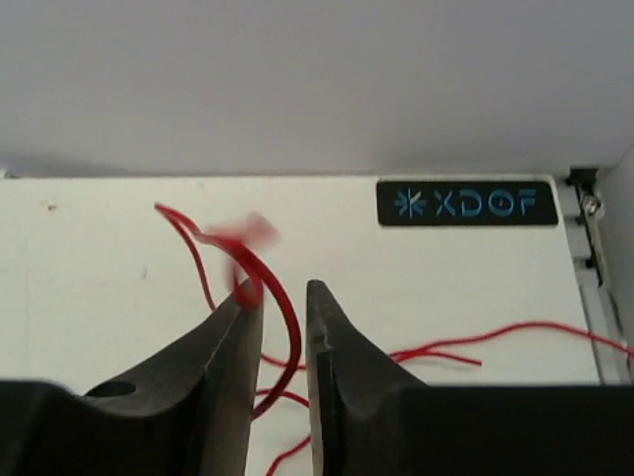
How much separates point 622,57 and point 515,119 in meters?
0.061

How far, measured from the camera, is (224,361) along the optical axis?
0.088m

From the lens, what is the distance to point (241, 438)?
94 millimetres

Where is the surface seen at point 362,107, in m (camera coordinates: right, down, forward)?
(0.025, -0.072, 0.299)

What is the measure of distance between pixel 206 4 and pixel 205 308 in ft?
0.535

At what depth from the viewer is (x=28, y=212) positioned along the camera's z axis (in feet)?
1.116

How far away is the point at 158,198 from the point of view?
34.3 cm

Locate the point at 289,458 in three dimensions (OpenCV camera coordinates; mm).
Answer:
(-14, 113, 276)

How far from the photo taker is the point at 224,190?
0.345 meters

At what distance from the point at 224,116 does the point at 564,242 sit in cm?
21.5

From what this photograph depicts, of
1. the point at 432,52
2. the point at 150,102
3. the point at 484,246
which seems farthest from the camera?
the point at 484,246

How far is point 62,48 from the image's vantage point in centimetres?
26.2

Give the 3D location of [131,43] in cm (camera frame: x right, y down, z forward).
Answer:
(-9.1, -9.5, 25.9)

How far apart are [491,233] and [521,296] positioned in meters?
0.042

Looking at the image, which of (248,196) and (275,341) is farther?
(248,196)

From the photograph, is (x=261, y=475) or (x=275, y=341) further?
(x=275, y=341)

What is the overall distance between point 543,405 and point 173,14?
25.1cm

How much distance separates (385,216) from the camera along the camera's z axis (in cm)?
33.5

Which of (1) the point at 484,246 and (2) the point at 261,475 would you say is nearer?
(2) the point at 261,475

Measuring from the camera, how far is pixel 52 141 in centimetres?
32.9

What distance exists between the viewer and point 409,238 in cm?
32.8

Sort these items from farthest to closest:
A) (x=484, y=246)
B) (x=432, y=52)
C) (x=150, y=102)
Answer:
1. (x=484, y=246)
2. (x=150, y=102)
3. (x=432, y=52)

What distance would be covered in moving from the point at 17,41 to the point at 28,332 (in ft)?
0.523
